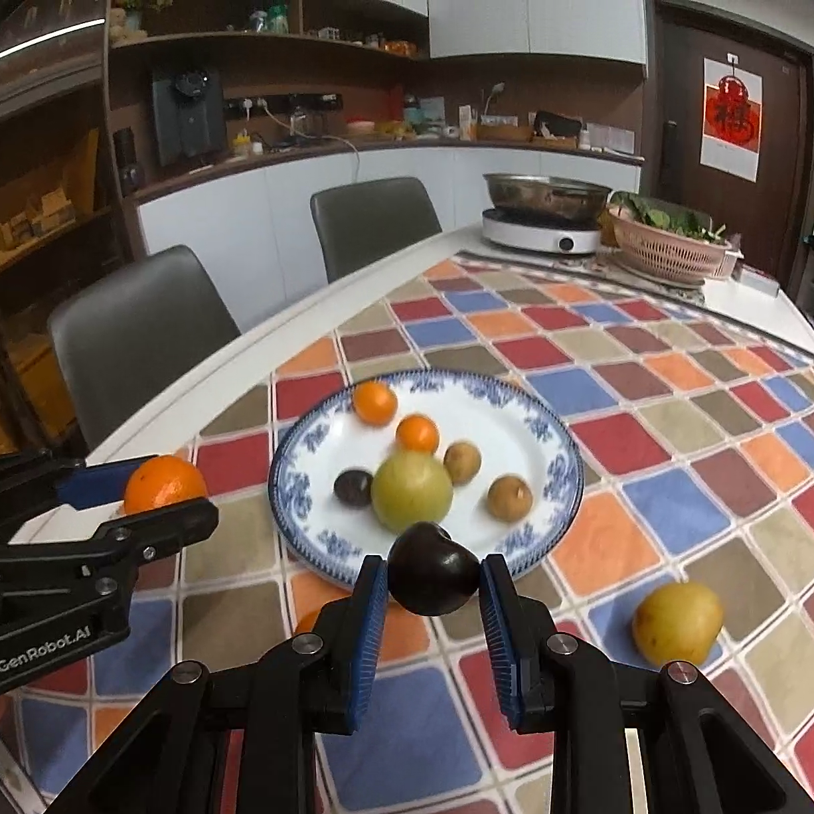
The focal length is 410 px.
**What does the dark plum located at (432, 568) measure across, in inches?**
~1.2 in.

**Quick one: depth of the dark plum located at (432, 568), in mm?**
~120 mm.

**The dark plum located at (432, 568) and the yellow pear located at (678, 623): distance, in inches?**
~5.1 in.

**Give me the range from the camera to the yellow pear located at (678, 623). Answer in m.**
~0.157 m.

